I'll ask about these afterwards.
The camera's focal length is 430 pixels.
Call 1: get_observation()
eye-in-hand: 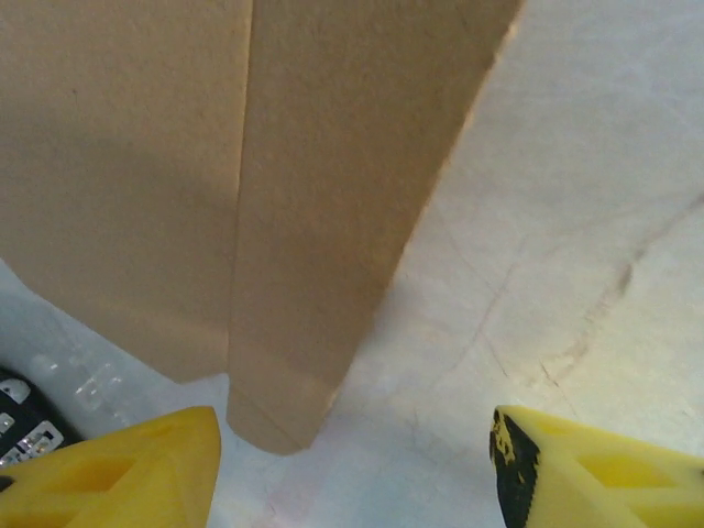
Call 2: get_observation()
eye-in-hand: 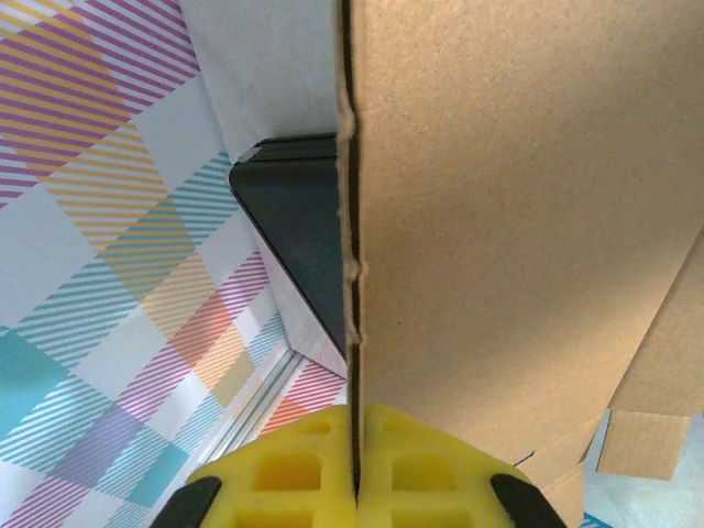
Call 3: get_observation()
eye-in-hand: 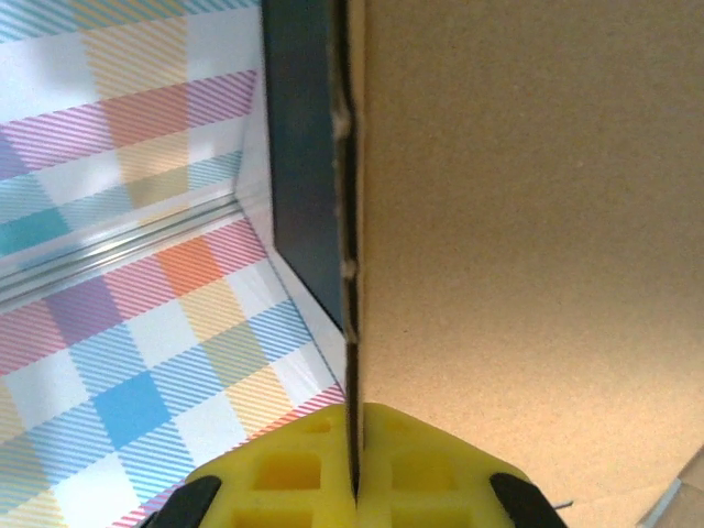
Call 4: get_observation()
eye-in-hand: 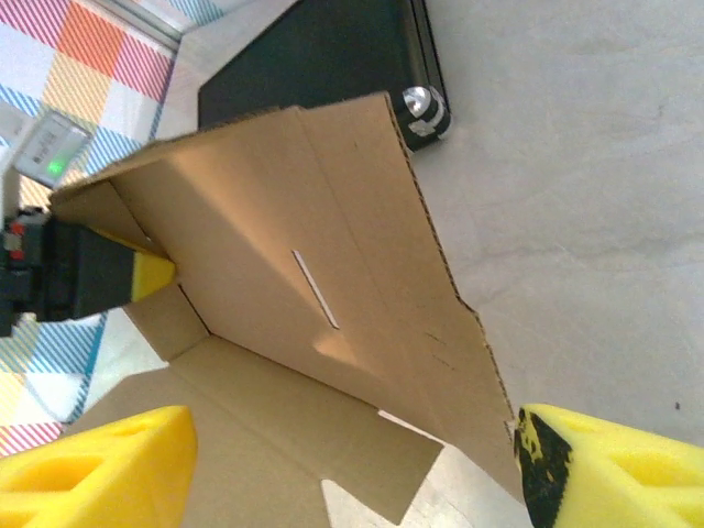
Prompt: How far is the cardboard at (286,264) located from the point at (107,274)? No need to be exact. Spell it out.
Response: One hundred sixty-two millimetres.

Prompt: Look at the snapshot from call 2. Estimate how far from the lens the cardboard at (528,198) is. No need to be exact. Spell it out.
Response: Ninety-two millimetres.

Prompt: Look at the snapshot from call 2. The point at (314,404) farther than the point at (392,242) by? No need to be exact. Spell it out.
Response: Seven hundred fifty-four millimetres.

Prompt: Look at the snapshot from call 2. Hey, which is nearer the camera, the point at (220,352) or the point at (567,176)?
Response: The point at (567,176).

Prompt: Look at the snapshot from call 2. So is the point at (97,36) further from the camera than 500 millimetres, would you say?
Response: No.

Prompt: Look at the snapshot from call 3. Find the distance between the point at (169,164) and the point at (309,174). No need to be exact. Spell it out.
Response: Three hundred forty-eight millimetres.

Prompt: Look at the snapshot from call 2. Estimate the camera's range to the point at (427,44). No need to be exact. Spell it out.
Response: Sixty-four millimetres.

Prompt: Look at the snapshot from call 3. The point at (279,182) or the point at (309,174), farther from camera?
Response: The point at (279,182).

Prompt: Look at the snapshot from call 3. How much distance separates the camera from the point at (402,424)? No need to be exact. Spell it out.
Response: Eighty millimetres.

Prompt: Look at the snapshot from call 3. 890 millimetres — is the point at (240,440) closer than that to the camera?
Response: Yes.

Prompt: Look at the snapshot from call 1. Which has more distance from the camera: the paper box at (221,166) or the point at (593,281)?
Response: The paper box at (221,166).

